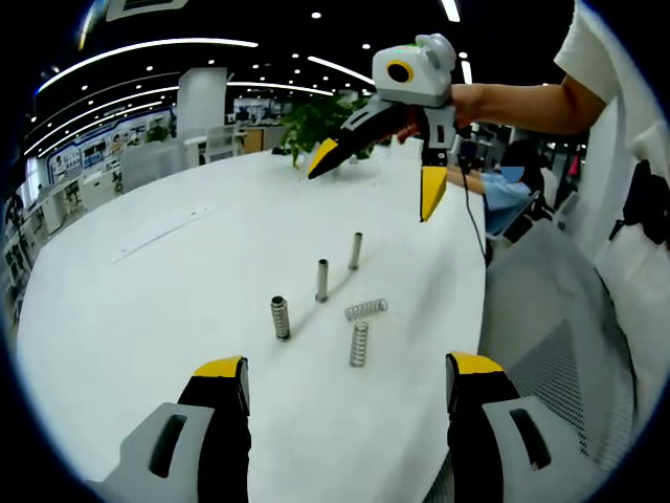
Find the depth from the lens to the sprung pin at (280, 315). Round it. about 8in
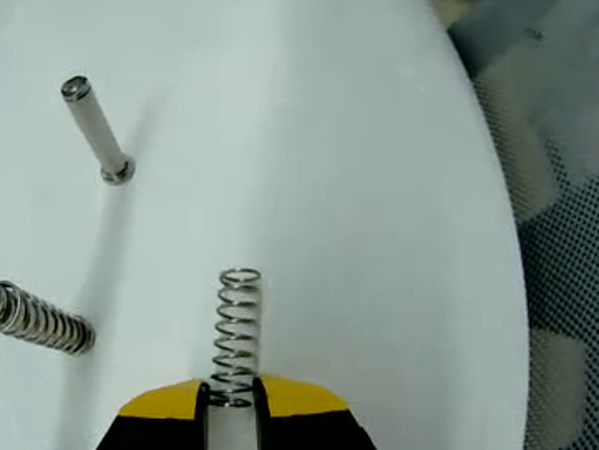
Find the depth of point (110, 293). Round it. about 5in
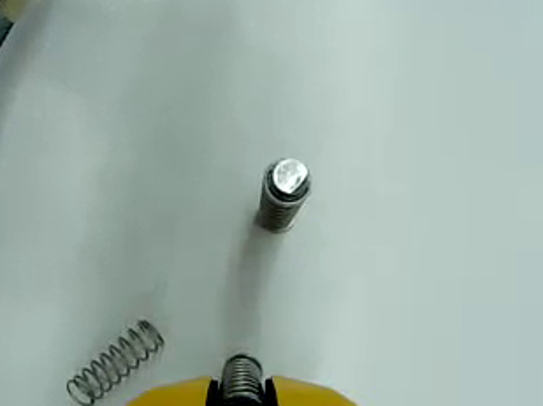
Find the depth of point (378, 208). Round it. about 7in
